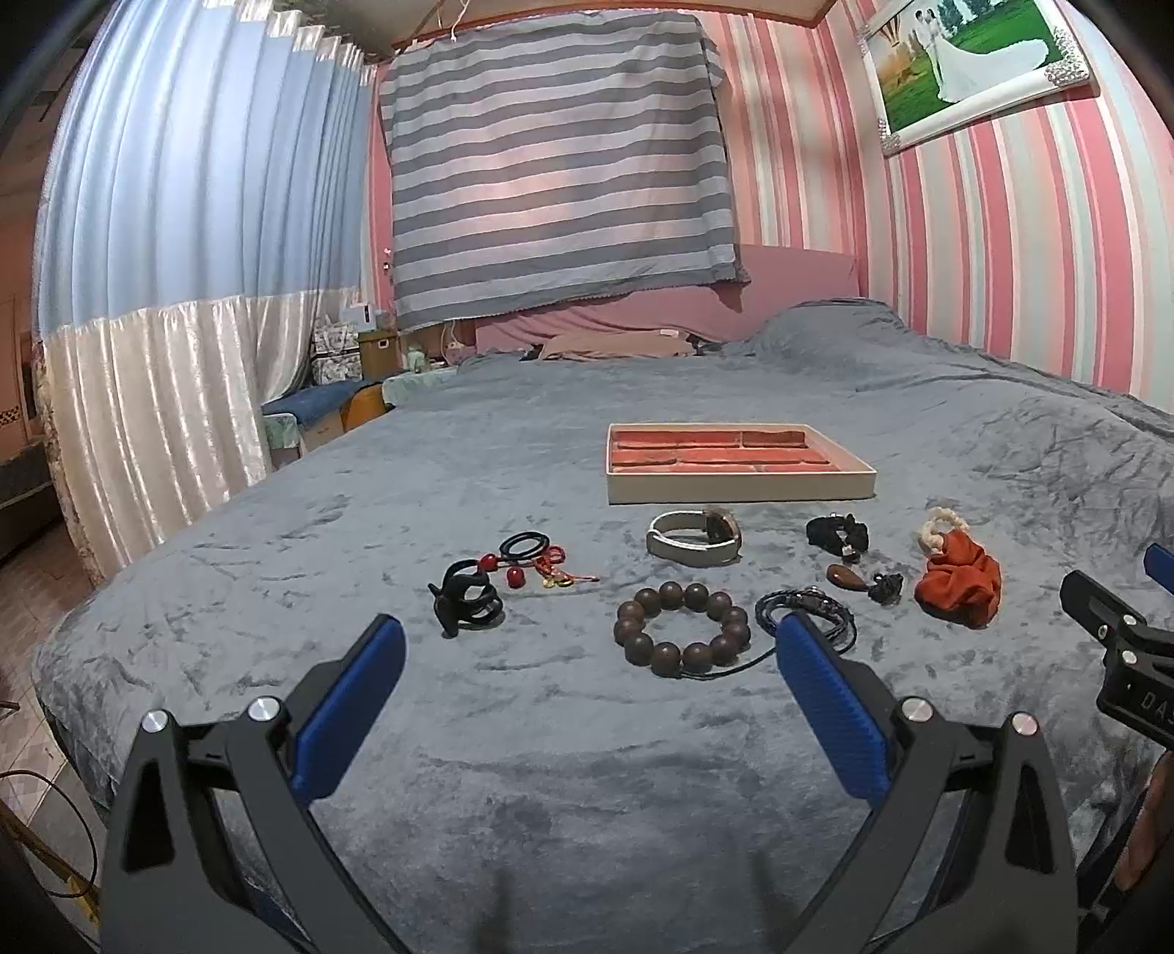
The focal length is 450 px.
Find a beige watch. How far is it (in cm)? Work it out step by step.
Position in the image: (723, 534)
Opposite edges: (647, 542), (741, 534)
Size in pixels = √((741 − 647)² + (542 − 534)²) = 94 px
True size ≈ 8.3 cm
Depth = focal length × true size / size in pixels = 450 × 8.3 / 94 = 39.7 cm
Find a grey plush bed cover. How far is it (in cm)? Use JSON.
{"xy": [536, 793], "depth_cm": 18.0}
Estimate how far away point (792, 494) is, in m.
0.489
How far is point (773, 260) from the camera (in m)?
1.944
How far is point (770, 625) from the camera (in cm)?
29.1
